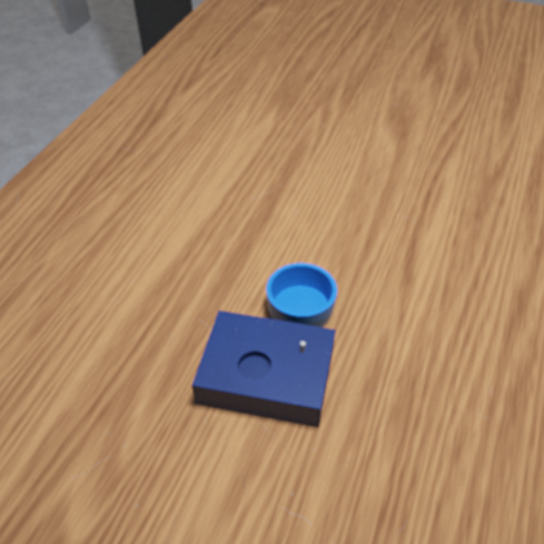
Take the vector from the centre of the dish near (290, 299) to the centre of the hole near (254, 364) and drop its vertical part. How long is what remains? approx. 9.9 cm
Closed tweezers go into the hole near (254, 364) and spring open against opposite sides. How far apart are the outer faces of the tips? approx. 3.0 cm
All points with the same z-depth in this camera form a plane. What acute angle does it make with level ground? approx. 43°
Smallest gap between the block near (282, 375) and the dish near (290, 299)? approx. 0.9 cm
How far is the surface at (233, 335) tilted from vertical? approx. 90°
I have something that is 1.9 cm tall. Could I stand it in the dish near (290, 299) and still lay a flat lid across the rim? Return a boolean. true
